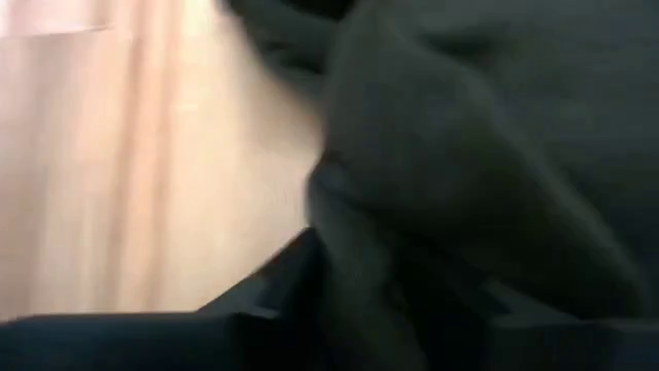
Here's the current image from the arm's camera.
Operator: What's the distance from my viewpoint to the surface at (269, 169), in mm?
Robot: 126
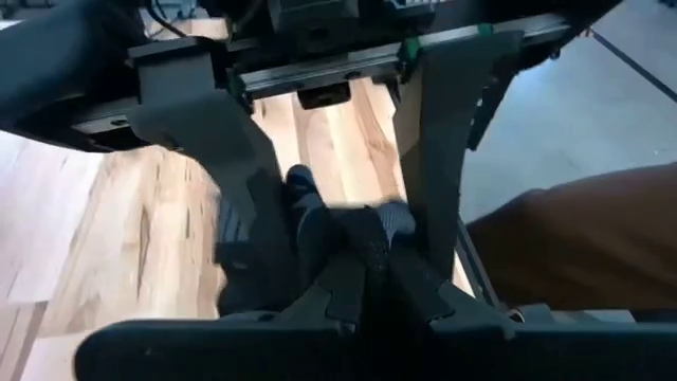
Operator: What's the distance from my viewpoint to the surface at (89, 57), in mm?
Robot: 90
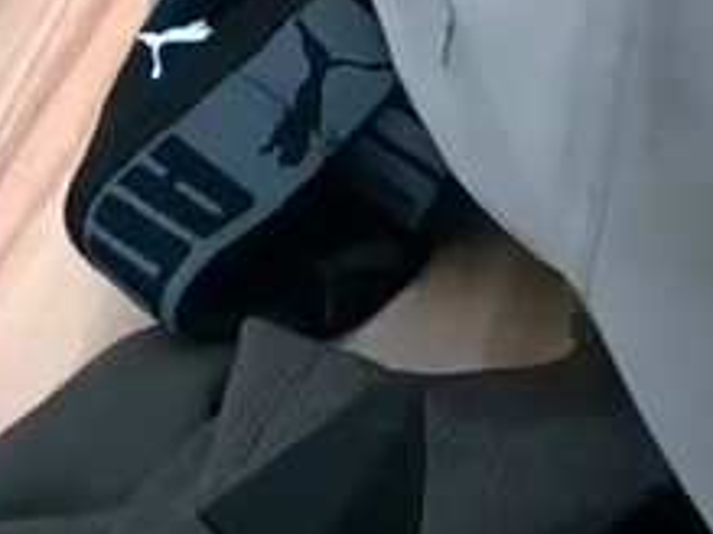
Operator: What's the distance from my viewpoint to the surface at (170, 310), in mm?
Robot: 227
